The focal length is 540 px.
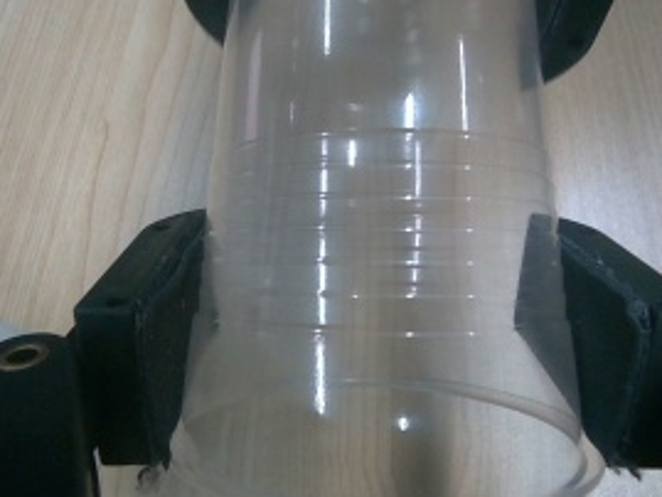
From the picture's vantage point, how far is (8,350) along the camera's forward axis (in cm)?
6.8

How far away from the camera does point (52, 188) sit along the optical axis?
20.9 cm

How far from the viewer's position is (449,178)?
73 mm

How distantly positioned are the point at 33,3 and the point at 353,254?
0.873 ft

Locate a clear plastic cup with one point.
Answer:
[375,220]

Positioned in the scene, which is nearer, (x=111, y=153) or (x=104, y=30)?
(x=111, y=153)

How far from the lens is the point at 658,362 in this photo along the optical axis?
67 millimetres

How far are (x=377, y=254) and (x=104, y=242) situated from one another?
15.5 centimetres

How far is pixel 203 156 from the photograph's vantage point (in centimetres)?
20.6

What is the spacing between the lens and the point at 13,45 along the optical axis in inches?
9.64

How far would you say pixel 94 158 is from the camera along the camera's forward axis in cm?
21.2

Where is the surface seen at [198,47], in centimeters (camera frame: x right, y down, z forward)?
(-5.8, -8.7, 22.8)

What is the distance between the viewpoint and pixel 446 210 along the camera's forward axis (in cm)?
7.2

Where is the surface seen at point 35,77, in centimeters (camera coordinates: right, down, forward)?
(-13.4, -7.7, 23.5)

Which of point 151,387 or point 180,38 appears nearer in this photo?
point 151,387

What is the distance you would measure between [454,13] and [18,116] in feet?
0.712

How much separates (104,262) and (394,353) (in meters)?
0.155

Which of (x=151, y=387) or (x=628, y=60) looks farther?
(x=628, y=60)
